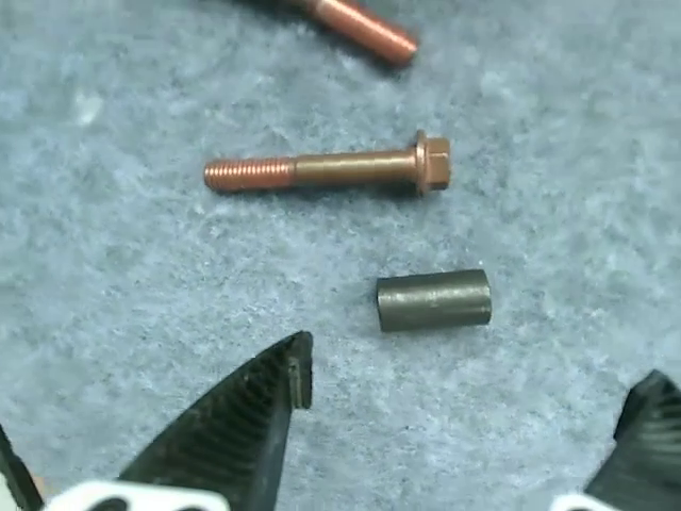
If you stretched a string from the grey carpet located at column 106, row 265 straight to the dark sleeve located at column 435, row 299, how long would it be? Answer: about 11.1 cm
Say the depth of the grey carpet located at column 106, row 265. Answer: about 16.4 cm
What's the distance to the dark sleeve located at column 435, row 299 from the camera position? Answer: about 14.4 cm
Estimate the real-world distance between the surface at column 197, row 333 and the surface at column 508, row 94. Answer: about 12.7 cm
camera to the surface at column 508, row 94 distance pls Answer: about 14.2 cm
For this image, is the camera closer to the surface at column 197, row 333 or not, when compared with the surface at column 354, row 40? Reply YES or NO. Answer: NO
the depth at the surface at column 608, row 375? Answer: about 16.1 cm
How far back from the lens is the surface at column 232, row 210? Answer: about 15.6 cm
